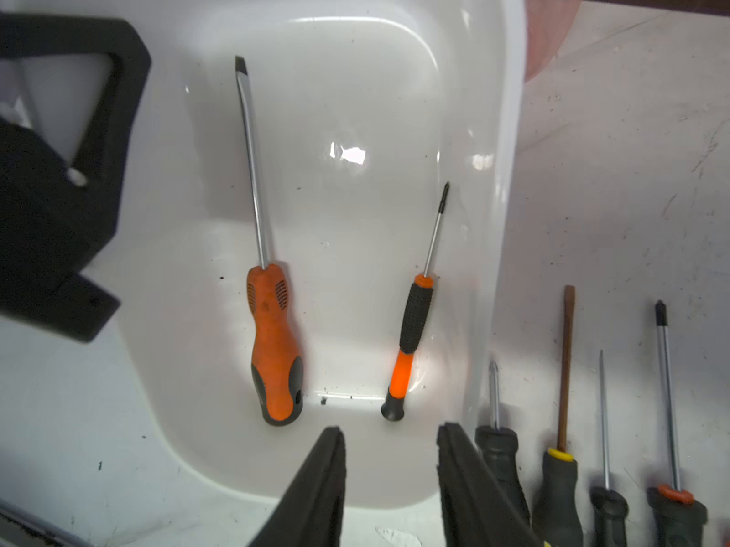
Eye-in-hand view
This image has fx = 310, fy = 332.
<question>If this image were split down the middle into two tiles, which tile would hold the flat-blade screwdriver at 681,515, left or right?</question>
<answer>Right</answer>
<question>For 'the gripper does not have the black-handled screwdriver at 496,439 on its ___ side' to be accurate in the camera view, which word goes in the blank, right or left?</question>
<answer>Left</answer>
<question>If you widened the canvas to add room next to the black-handled screwdriver at 496,439 on the side away from the flat-blade screwdriver at 681,515, which edge would you extend, left or right?</question>
<answer>Left</answer>
